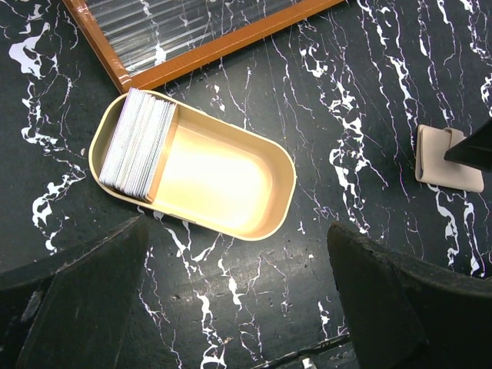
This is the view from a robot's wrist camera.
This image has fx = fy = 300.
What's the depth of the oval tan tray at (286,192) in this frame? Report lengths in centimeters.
30.8 centimeters
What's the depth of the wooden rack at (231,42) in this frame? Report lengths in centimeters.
32.0 centimeters
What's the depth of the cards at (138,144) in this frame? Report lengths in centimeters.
24.8 centimeters
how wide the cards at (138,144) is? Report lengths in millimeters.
43 millimeters
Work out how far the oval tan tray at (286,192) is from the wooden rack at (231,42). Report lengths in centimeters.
17.0 centimeters
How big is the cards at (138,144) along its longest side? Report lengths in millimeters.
86 millimeters
